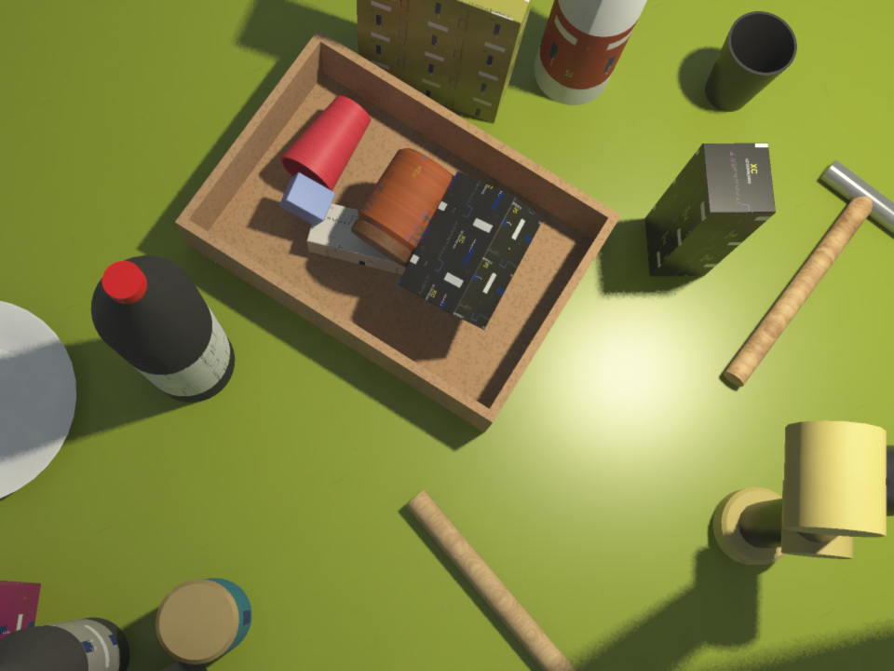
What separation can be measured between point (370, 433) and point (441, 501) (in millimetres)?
104

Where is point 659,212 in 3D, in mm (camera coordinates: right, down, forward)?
(228, -132, 1085)

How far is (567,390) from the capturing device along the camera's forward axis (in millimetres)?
1094

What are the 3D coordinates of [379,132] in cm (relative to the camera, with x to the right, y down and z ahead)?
(-7.6, -22.8, 114.2)

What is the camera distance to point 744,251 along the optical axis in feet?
3.755

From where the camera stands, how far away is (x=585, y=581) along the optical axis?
1.049 metres

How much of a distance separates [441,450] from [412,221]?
0.246 m

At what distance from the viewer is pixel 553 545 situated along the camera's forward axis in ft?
3.463

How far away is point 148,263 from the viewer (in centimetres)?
82.7

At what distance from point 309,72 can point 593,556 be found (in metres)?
0.603

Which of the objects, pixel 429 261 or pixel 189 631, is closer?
pixel 189 631

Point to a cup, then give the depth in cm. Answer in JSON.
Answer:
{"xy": [328, 143], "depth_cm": 107.0}

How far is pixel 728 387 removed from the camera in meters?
1.107

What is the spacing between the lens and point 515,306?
3.634ft

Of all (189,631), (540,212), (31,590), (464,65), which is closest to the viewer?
(189,631)

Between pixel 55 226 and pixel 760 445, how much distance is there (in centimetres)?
79.8

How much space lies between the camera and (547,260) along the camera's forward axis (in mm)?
1122

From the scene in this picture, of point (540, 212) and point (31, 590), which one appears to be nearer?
point (31, 590)
